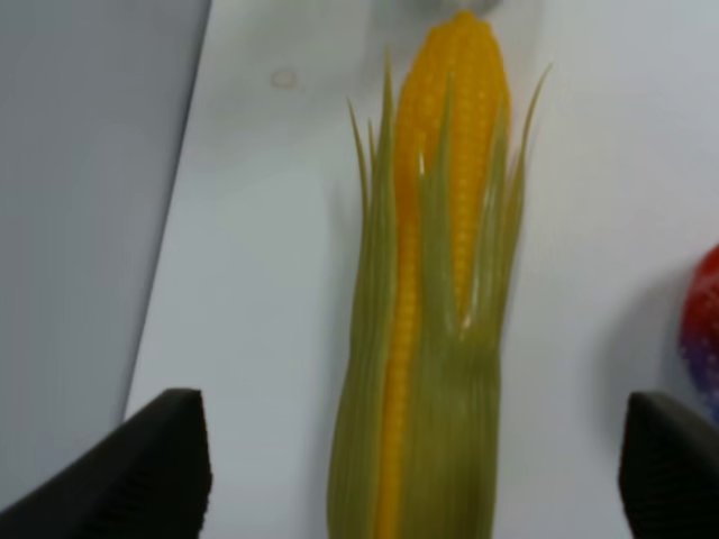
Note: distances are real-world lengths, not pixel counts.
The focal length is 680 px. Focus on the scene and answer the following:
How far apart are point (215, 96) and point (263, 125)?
29mm

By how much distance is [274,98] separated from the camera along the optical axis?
270 mm

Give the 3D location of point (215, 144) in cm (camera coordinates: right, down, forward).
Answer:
(-5.8, -5.0, 28.0)

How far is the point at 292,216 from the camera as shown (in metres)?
0.258

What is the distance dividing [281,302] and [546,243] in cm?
9.9

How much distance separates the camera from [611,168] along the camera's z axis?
0.685 feet

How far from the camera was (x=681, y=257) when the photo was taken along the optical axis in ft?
0.648

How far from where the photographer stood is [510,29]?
0.750 ft

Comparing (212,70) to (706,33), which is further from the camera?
(212,70)

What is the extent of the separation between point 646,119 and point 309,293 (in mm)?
126

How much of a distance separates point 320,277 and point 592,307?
96 millimetres

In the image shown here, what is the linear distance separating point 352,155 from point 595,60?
8.9 centimetres

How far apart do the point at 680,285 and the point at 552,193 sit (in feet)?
0.150

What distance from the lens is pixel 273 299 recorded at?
0.838 feet

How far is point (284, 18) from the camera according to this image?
270 mm

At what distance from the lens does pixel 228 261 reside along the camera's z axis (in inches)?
10.40

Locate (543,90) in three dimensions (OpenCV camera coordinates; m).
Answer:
(0.059, -0.056, 0.221)

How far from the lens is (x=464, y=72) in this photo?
0.686ft

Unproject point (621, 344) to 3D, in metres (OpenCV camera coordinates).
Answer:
(0.076, 0.023, 0.199)
